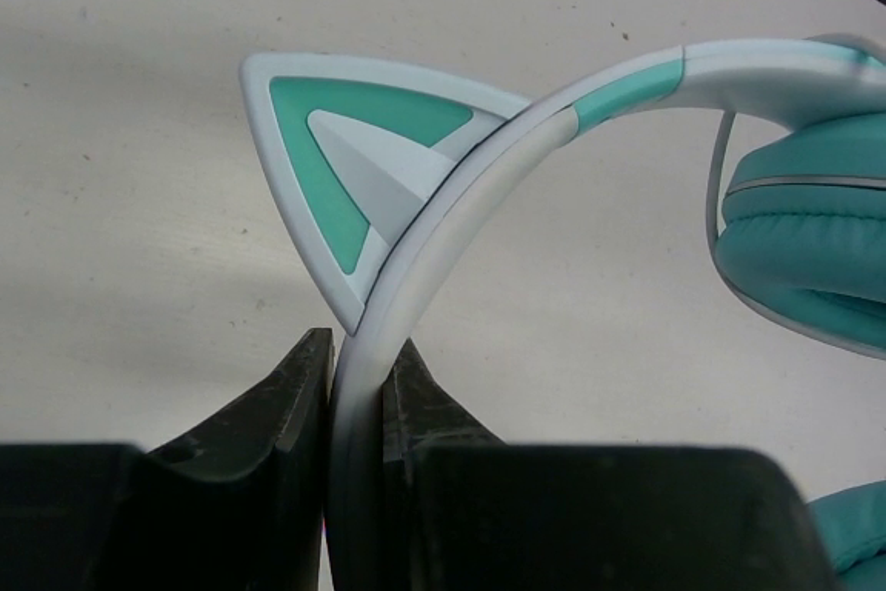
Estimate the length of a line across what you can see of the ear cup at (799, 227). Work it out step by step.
Real span: about 4.3 cm
Endpoints: (799, 130), (799, 327)
Span in pixels = 327 - 130 = 197 px
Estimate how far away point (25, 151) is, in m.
0.319
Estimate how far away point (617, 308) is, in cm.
47.4
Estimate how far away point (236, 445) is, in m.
0.079
